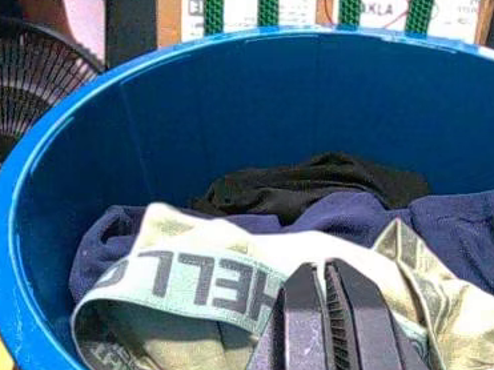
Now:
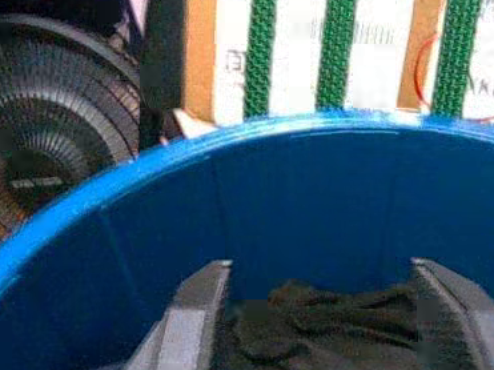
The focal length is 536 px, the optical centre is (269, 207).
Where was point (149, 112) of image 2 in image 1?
hidden
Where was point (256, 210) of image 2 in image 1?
[224, 99]
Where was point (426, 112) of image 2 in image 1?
[335, 30]
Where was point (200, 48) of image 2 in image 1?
[167, 0]
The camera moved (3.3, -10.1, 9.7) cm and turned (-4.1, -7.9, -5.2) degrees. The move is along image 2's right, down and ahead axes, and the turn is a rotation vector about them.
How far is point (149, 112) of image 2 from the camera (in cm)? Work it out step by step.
Match in image 1: hidden, so can't triangulate
Estimated depth ~ 46.4 cm
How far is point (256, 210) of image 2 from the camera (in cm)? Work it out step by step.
Match in image 1: (224, 99)
Lens distortion: small
With the camera's turn undone = (224, 99) rotated by (4.1, 7.9, 5.2) degrees = (310, 58)
Disparity in y = 58 - 210 = -152 px
Pixels from centre = 58 - 207 = -149 px
Depth = (focal length * move down - pixels from centre * move ahead) / disparity = (536 * (-10.1) - (-149) * 9.7) / (-152) = (-5413.6 - (-1445.3)) / (-152) = -3968.3 / (-152) = 26.1 cm
